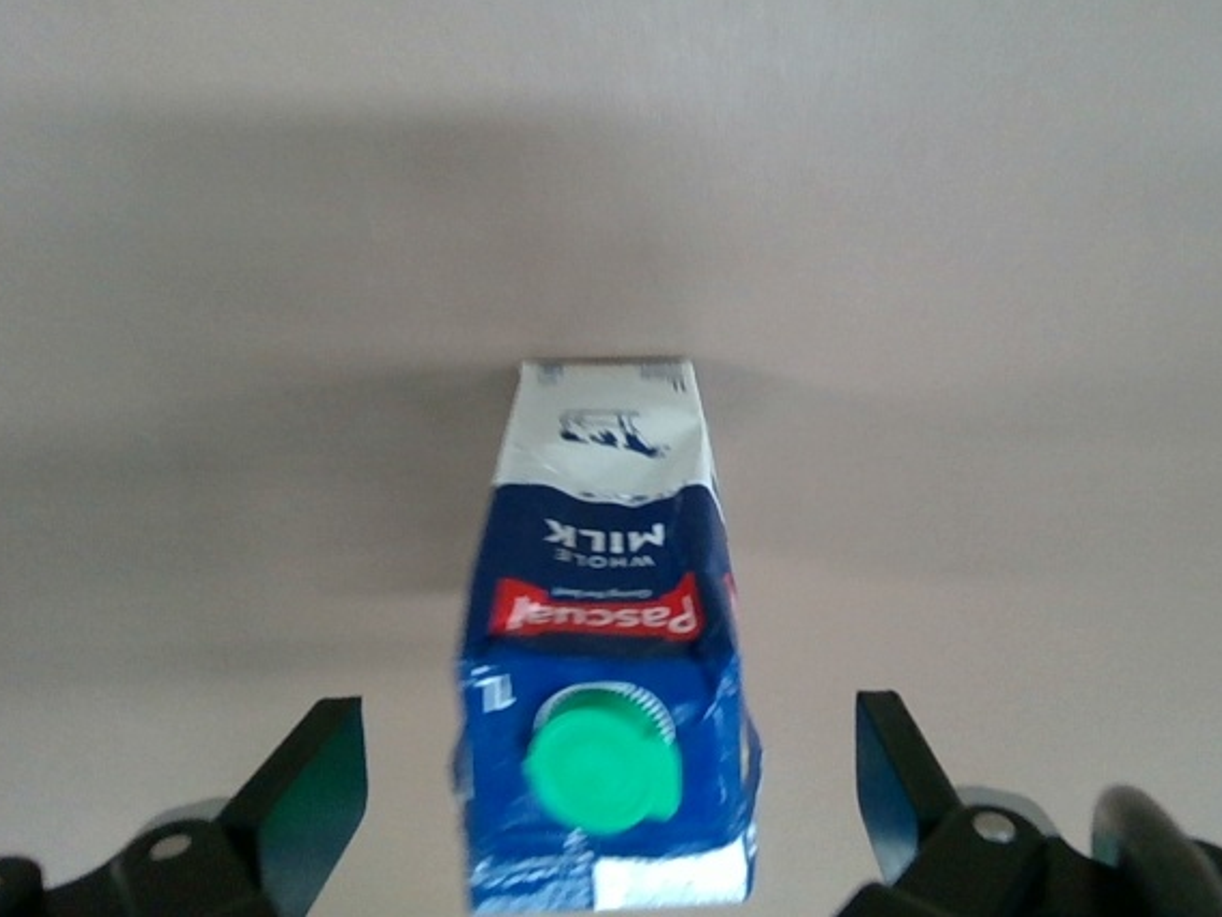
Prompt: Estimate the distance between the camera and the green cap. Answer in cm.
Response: 18.8 centimetres.

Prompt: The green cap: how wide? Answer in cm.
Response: 3.5 centimetres.

